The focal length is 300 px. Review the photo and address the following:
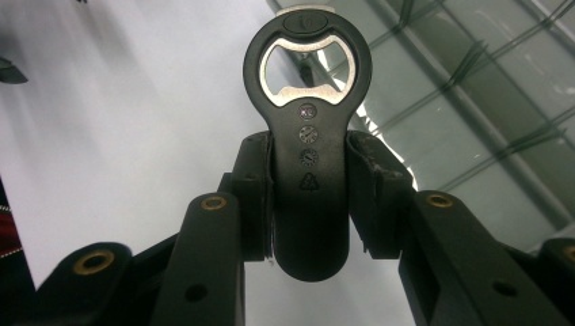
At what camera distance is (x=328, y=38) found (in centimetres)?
9.2

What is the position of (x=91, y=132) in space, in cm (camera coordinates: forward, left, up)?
(23.1, 15.4, 2.4)

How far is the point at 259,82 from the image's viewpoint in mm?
92

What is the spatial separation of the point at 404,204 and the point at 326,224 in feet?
0.087

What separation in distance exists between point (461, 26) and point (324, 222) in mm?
164

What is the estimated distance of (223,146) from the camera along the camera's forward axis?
0.663ft

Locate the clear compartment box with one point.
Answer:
(476,102)

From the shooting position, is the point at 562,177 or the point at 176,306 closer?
the point at 176,306

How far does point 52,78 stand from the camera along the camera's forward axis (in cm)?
25.1

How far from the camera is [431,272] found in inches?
2.45

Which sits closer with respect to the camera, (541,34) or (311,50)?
(311,50)

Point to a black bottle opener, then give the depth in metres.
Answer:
[308,129], 0.091 metres

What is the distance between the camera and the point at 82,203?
22.2 cm

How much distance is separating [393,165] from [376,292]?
0.373 feet

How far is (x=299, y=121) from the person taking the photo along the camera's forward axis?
9.1cm

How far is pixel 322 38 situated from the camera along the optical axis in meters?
0.092

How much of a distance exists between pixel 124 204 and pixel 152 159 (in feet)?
0.126

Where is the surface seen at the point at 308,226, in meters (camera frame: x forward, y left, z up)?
(0.093, -0.007, -0.020)

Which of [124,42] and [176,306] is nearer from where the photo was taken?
[176,306]
